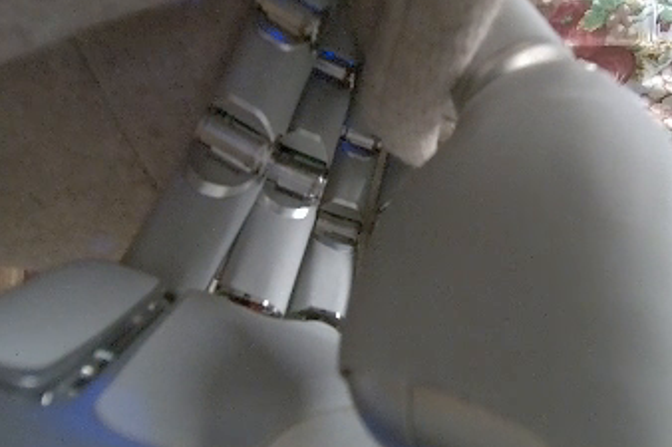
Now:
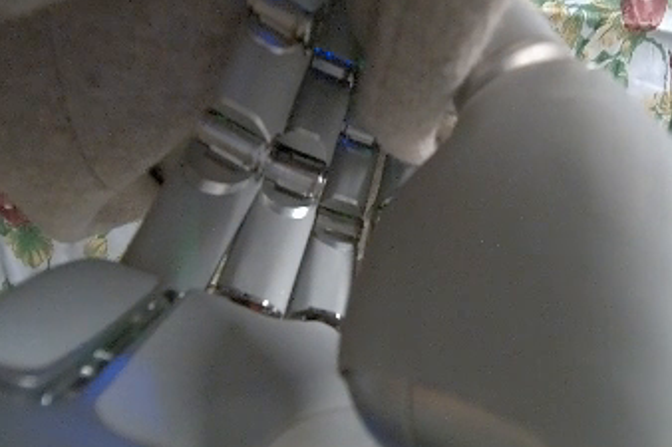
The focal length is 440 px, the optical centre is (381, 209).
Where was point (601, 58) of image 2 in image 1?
hidden
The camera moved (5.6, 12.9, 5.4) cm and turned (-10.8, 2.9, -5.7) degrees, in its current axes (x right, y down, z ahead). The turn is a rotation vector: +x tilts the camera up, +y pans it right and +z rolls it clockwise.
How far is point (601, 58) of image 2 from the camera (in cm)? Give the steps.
Same point in image 1: hidden, so can't triangulate
Depth by eye: about 48.6 cm
